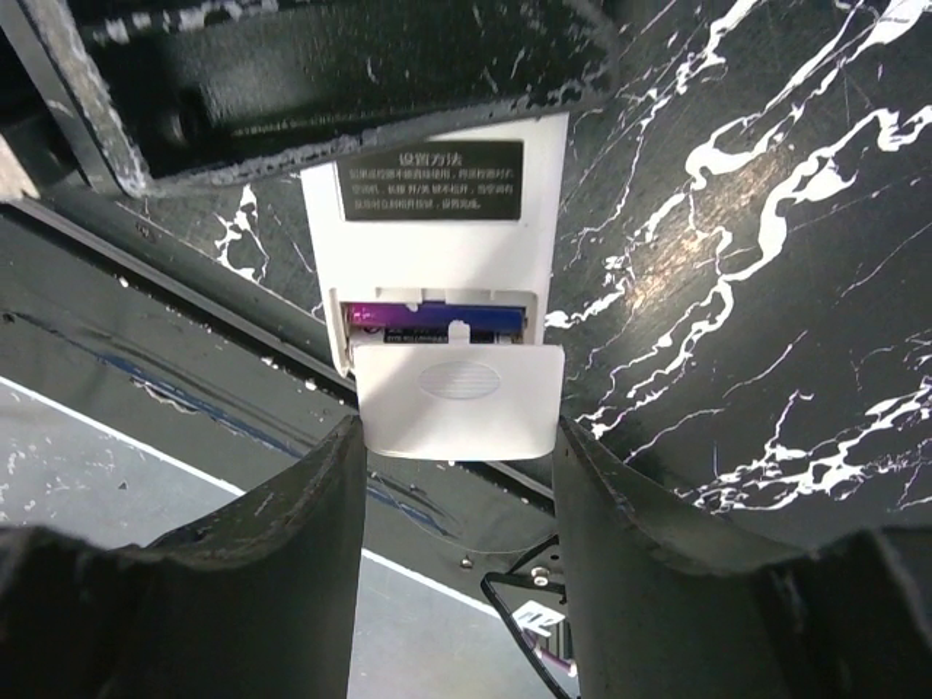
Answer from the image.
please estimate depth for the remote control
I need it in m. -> 0.121 metres
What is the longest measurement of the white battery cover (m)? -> 0.048 metres
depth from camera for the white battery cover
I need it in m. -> 0.137 metres
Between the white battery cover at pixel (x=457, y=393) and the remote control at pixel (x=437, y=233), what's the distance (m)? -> 0.039 metres
